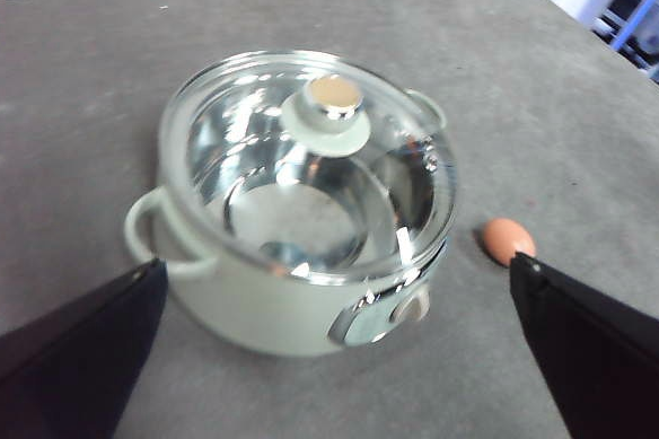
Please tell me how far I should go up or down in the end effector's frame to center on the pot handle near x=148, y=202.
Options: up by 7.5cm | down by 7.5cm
down by 7.5cm
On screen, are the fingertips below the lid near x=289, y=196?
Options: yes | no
yes
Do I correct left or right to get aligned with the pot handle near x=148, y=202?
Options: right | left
left
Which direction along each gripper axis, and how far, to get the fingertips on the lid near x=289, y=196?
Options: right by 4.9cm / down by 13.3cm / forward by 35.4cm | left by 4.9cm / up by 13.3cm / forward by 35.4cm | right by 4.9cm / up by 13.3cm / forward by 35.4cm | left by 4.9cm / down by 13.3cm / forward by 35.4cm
left by 4.9cm / down by 13.3cm / forward by 35.4cm
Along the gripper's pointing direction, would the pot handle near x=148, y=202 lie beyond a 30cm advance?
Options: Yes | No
No
